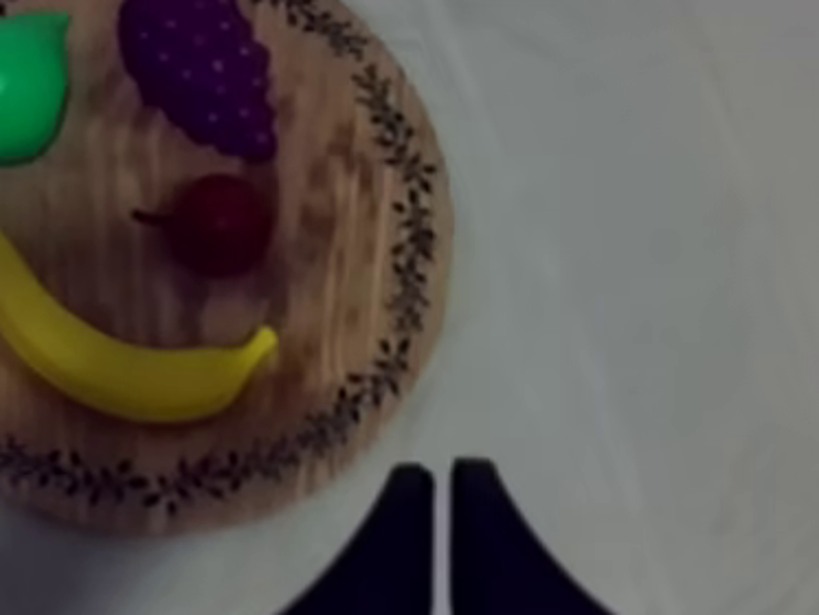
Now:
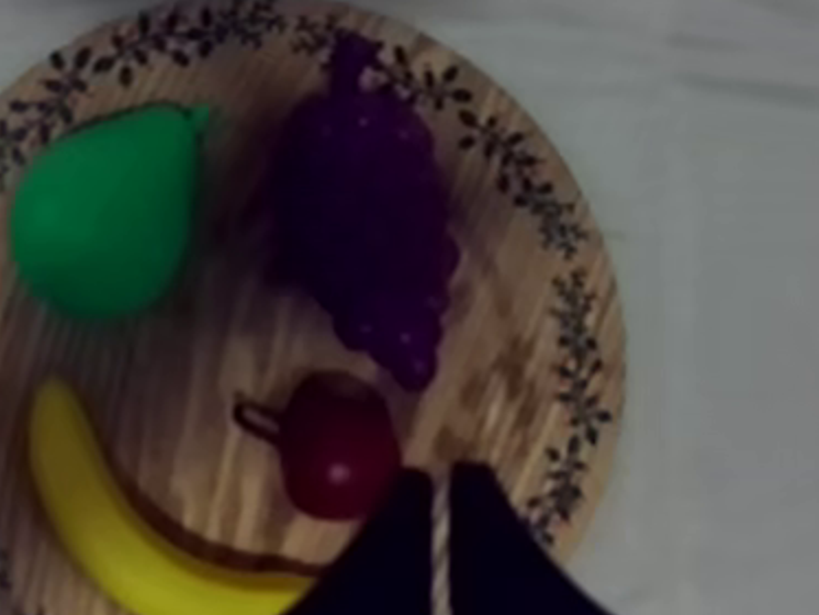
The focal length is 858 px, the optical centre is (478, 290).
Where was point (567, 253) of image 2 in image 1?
[357, 56]
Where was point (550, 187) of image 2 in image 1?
[328, 14]
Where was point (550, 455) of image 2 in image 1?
[396, 208]
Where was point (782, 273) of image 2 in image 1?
[540, 45]
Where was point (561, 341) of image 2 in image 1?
[374, 120]
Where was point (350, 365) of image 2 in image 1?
[214, 167]
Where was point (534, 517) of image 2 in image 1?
[402, 262]
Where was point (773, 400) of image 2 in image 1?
[574, 143]
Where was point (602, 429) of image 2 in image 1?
[432, 179]
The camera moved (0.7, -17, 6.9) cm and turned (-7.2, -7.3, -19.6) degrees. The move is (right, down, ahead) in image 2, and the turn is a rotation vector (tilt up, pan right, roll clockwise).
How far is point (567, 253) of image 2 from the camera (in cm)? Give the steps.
Match in image 1: (357, 56)
Lens distortion: too large to triangulate
Estimated depth ≈ 35.8 cm
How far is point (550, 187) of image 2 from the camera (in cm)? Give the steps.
Match in image 1: (328, 14)
Lens distortion: too large to triangulate
Estimated depth ≈ 35.3 cm
